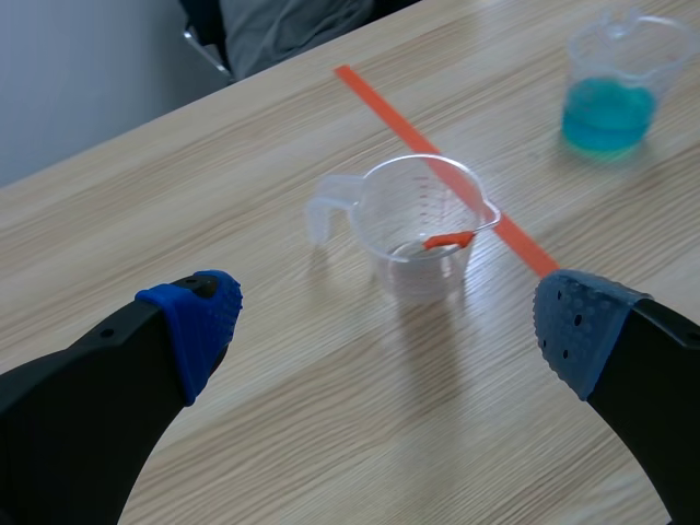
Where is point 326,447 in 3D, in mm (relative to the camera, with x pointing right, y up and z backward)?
(-19, -122, -297)

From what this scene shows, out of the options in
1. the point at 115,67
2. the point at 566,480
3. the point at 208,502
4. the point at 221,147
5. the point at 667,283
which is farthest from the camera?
the point at 115,67

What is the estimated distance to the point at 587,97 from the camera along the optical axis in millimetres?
368

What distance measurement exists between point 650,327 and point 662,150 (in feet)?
1.348

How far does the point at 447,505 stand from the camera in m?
0.269

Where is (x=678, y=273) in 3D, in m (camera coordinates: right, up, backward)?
(0.252, -0.002, -0.330)

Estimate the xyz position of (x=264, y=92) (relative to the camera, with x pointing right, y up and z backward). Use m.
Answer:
(-0.109, 0.219, -0.524)

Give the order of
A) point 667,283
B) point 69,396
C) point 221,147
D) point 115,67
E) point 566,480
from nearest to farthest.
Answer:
point 69,396, point 566,480, point 667,283, point 221,147, point 115,67

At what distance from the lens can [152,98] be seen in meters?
0.896

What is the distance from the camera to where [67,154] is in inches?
28.64

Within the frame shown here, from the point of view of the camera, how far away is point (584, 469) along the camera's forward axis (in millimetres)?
270

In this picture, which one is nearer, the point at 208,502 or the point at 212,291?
the point at 212,291

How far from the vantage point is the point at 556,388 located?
0.978ft

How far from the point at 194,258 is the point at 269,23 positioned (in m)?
0.570

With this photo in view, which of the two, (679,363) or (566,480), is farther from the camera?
(566,480)

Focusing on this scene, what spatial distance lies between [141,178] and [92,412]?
45.8cm

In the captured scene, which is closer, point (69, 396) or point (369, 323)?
point (69, 396)

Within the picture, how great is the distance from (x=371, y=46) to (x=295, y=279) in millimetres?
349

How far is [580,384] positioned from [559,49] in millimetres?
519

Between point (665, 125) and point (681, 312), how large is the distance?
0.676 feet

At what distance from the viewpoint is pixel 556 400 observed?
29.4 cm

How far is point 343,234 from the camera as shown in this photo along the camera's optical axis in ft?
1.290

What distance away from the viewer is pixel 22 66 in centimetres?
64.3
